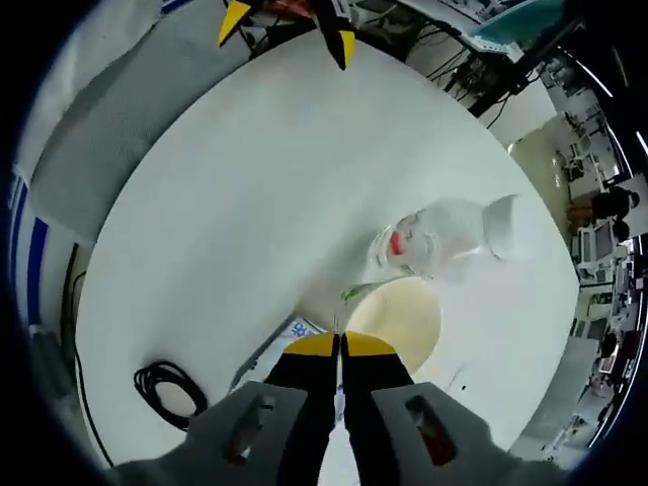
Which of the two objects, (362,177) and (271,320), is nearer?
(271,320)

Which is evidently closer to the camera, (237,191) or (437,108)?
(237,191)

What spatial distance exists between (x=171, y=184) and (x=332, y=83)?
0.907ft

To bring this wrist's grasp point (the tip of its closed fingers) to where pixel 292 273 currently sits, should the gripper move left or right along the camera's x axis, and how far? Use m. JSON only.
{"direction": "left", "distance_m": 0.057}

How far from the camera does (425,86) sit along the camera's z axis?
0.32 meters

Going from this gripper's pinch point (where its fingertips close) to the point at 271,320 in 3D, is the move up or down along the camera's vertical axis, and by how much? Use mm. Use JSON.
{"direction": "down", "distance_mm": 33}

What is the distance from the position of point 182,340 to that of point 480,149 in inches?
21.76

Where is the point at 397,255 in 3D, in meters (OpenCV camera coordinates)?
(0.046, 0.014, 0.154)

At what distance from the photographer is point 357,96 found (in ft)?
0.91

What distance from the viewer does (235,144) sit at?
0.751 feet

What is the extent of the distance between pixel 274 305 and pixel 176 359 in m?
0.15

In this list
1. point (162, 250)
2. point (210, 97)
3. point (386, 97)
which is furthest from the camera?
point (386, 97)

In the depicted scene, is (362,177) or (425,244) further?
(362,177)

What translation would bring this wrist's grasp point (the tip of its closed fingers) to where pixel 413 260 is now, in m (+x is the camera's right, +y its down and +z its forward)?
(0.040, -0.039, 0.007)

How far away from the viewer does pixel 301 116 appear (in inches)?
9.92

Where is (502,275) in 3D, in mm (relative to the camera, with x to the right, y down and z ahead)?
(281, 67, 274)

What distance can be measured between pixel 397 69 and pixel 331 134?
24.2 centimetres

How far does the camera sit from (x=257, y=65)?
0.26m

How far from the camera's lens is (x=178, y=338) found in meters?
0.18

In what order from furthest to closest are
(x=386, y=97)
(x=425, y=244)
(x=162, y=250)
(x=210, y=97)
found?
(x=386, y=97)
(x=210, y=97)
(x=162, y=250)
(x=425, y=244)

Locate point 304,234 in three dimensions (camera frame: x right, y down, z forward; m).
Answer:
(-0.033, -0.002, 0.227)

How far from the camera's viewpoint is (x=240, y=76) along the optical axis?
248 mm

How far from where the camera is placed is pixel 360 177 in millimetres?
251

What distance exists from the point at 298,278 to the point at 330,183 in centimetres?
11.3

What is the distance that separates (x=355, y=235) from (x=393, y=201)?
0.215 feet

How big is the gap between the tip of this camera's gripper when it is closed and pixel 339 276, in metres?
0.10

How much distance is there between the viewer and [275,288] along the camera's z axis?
0.693ft
